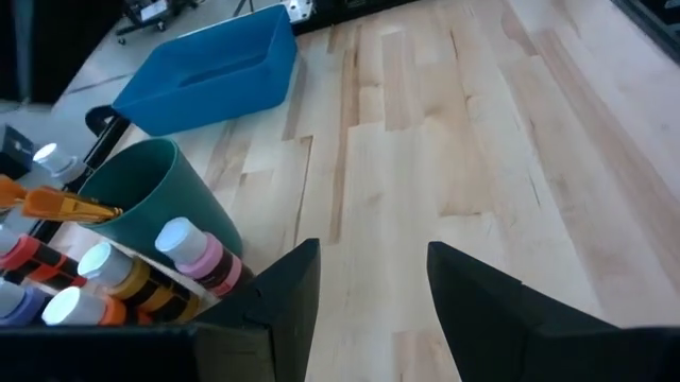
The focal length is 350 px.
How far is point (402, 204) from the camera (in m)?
0.312
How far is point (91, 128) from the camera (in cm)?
59.1
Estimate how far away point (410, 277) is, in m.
0.267
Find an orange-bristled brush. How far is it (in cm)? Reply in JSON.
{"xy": [13, 192], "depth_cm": 20.9}
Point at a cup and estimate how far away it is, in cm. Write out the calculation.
Position in the image: (166, 200)
Edges: (124, 244), (205, 185)
Apparent size = sqrt((205 - 124)**2 + (244 - 185)**2) = 100 px
True size ~ 7.1 cm
Distance from the camera = focal length * true size / apparent size = 350 * 7.1 / 100 = 24.9 cm
